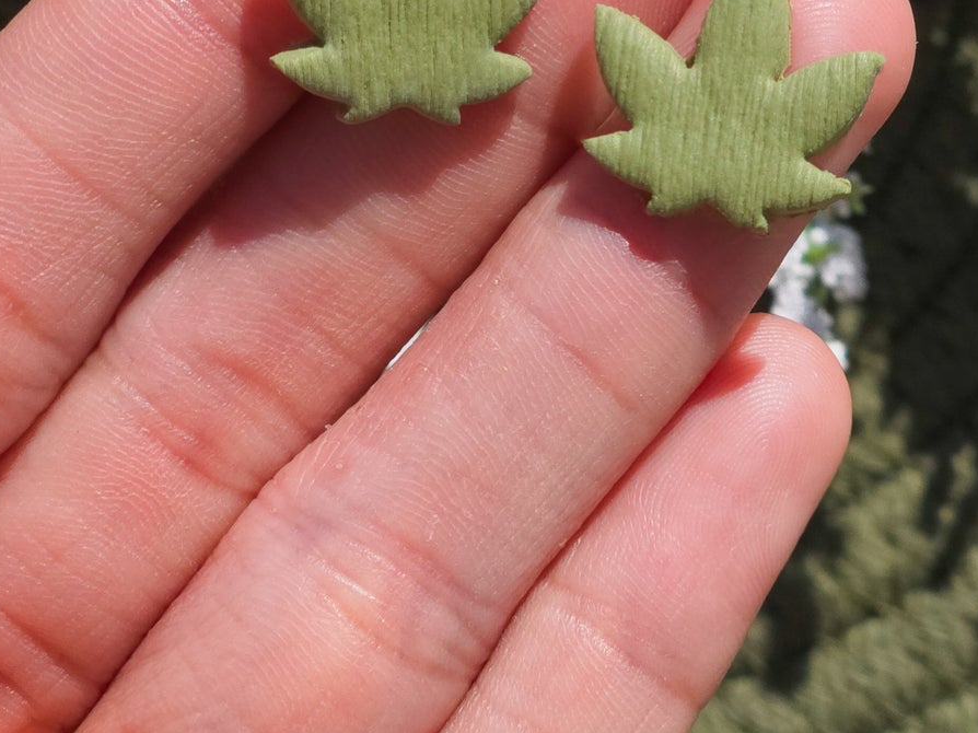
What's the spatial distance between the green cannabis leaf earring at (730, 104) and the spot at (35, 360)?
49 mm
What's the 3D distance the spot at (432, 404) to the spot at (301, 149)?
19 mm
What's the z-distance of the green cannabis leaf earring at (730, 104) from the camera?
158 mm
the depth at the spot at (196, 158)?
165 mm
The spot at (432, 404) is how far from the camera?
166 mm
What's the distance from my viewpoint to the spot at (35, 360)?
167 mm
